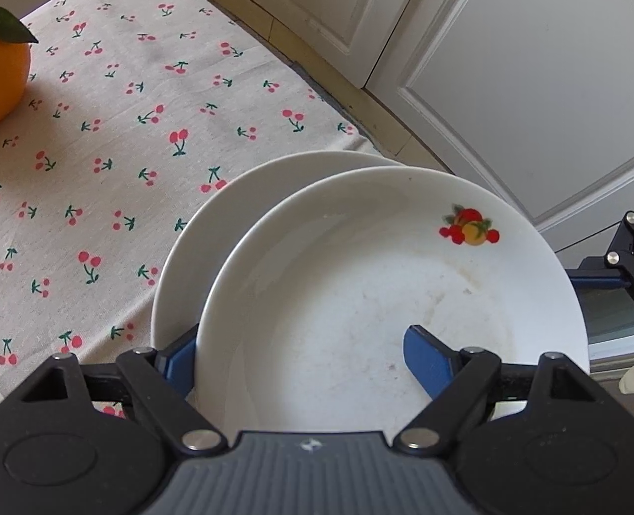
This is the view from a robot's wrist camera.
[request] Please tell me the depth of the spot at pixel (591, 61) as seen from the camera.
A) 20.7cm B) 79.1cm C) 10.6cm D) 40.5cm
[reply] D) 40.5cm
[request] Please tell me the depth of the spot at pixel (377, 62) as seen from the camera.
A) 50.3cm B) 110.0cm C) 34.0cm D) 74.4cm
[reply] D) 74.4cm
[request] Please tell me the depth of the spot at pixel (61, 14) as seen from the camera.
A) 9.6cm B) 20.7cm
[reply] B) 20.7cm
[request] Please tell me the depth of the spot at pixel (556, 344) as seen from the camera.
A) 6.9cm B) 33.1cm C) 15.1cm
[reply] C) 15.1cm
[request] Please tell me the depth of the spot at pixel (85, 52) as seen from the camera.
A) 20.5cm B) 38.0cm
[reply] A) 20.5cm
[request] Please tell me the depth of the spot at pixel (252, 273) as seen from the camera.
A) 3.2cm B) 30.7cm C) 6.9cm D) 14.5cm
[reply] D) 14.5cm
